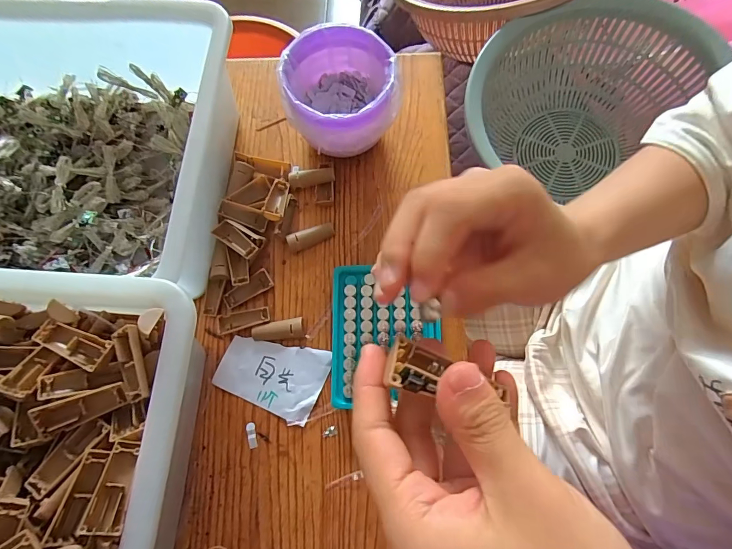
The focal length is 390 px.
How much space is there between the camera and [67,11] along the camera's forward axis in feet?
1.203

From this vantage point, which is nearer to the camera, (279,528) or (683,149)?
(683,149)

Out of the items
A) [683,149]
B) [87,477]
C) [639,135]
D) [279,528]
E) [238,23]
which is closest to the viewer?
[87,477]

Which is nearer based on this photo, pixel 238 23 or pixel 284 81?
pixel 284 81

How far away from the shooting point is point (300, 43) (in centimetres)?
37.4

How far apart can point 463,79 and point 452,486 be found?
23.19 inches

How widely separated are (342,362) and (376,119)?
23.1 centimetres

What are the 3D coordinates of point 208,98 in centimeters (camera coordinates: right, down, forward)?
(-15.5, -17.4, 38.3)

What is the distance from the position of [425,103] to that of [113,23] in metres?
0.325

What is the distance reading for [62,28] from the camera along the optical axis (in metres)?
0.378

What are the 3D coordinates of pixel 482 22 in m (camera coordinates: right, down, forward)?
(0.138, -0.300, 0.460)

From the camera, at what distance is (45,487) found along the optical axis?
23.3 centimetres

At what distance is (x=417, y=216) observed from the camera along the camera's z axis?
158 mm

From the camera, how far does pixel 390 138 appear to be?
17.52 inches

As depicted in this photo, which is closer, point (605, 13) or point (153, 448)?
point (153, 448)

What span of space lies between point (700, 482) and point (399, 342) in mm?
315

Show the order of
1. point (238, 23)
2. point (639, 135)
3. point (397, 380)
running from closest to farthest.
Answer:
point (397, 380), point (639, 135), point (238, 23)

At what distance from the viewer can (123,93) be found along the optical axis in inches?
16.36

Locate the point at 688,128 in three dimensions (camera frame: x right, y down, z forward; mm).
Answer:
(221, -100, 266)

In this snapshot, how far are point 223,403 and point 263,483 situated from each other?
0.263ft

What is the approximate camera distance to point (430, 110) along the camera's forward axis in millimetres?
449

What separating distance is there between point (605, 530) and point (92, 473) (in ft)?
0.885

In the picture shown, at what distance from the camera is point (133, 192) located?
0.395 meters
